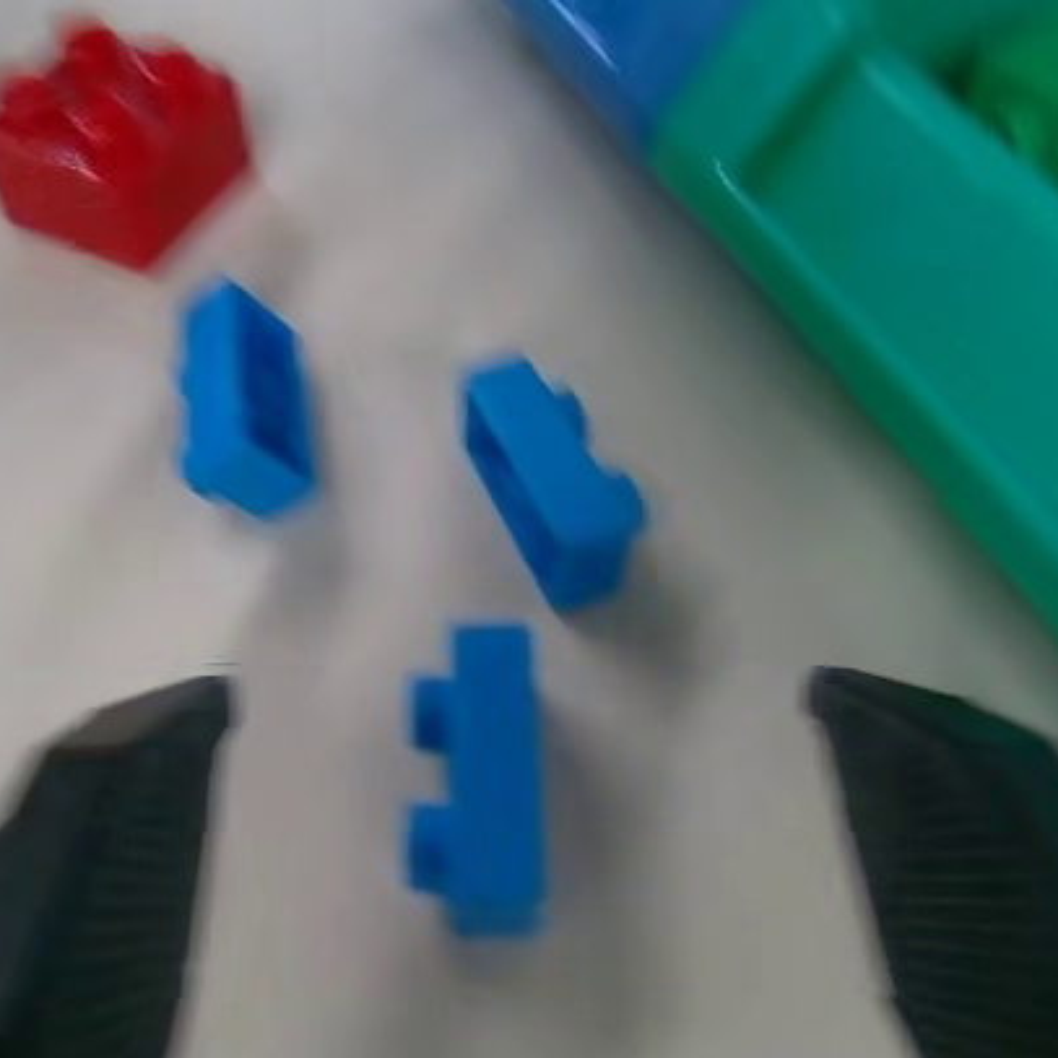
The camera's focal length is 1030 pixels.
Input: A vertical partition drawn in the image halfway between the red block near <107, 149> and the blue block near <477, 851> splits the picture in two. Which part holds the blue block near <477, 851>: right or left?
Output: right
Input: If the photo were a map with north at the top, would the blue block near <477, 851> be south of the red block near <107, 149>?
Output: yes
Input: Suppose a straight sweep across the picture passes the red block near <107, 149> and then the blue block near <477, 851>. Does it end on the left or right side?
Output: right
Input: Imagine walking toward the camera from a point far beyond both objects along its line of sight. Which would you reach first, the blue block near <477, 851> or the red block near <107, 149>?
Output: the red block
